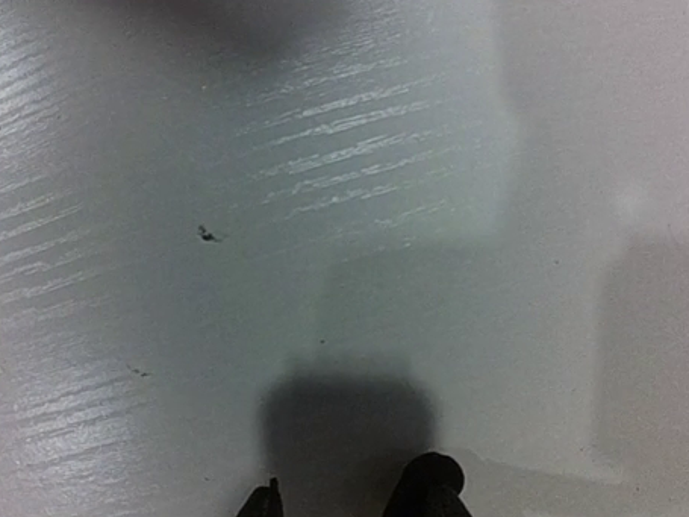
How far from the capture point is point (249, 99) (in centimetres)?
9.6

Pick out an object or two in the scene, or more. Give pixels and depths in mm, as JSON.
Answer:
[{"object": "small black earbud", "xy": [417, 496], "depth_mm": 99}]

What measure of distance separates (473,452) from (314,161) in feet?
0.23

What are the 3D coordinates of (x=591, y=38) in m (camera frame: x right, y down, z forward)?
(0.055, -0.049, 0.099)

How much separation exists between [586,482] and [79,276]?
126mm

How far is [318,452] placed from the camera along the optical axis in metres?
0.10

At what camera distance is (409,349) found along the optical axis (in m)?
0.10

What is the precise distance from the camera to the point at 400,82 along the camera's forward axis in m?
0.10

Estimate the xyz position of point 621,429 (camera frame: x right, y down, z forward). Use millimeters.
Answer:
(68, 42, 110)

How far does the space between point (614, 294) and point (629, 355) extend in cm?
1.6

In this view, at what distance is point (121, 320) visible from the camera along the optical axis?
9.9 cm

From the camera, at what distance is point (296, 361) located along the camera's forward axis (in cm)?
10.2

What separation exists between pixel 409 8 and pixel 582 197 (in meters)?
0.05

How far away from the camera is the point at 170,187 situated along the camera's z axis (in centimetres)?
9.7

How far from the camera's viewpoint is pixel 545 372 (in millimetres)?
106
